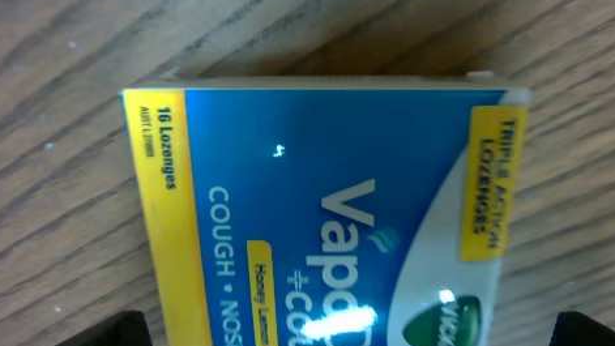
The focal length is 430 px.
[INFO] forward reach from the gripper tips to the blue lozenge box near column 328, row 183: 0.008 m.
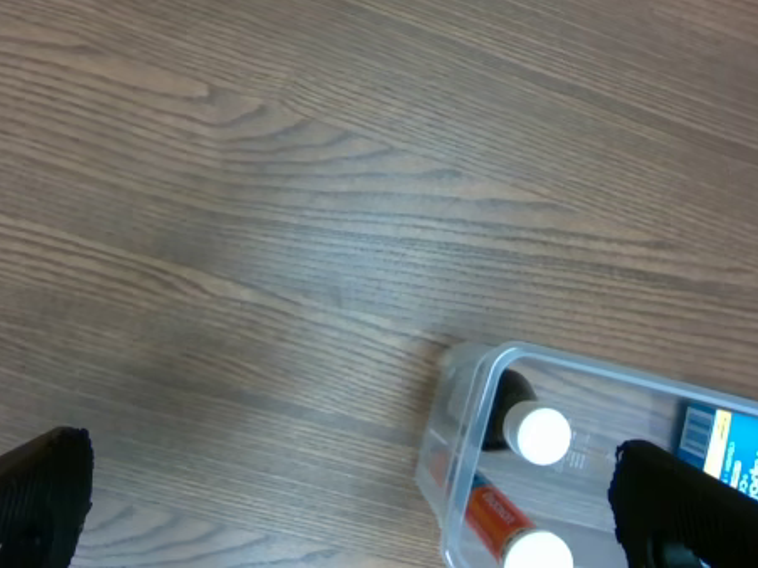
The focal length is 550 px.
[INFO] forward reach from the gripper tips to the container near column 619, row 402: 0.260 m.
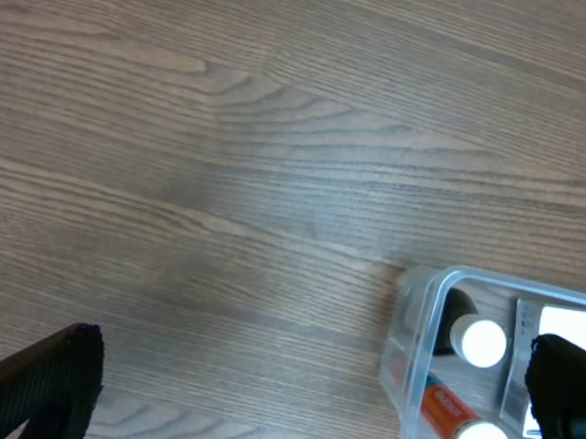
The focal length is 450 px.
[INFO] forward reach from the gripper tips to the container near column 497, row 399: 0.210 m.
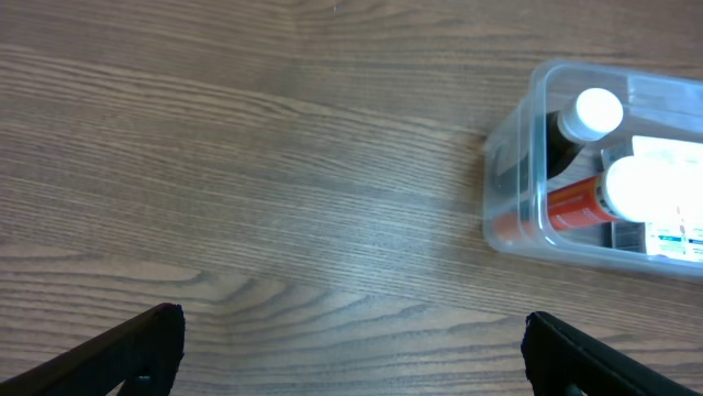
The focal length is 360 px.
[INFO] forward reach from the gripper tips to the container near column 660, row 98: 0.196 m.
